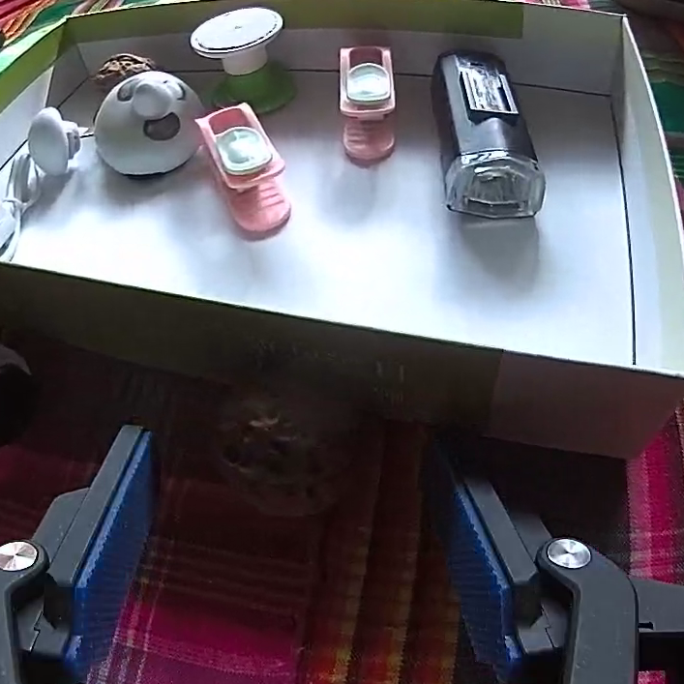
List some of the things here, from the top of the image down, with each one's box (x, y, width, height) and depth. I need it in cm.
pink plastic clip: [340, 46, 56, 117]; 18.1 cm
white round figurine: [93, 72, 113, 105]; 19.8 cm
pink plastic clip: [195, 104, 96, 130]; 16.2 cm

